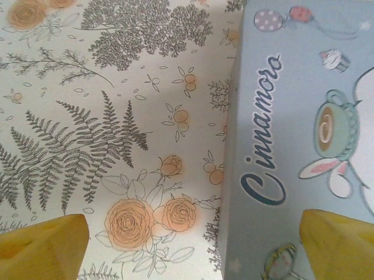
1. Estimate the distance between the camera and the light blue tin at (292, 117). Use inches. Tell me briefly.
4.7in.
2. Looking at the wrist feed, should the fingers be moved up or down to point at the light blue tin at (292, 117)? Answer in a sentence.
The answer is up.
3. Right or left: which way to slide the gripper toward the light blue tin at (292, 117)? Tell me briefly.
Easy: right.
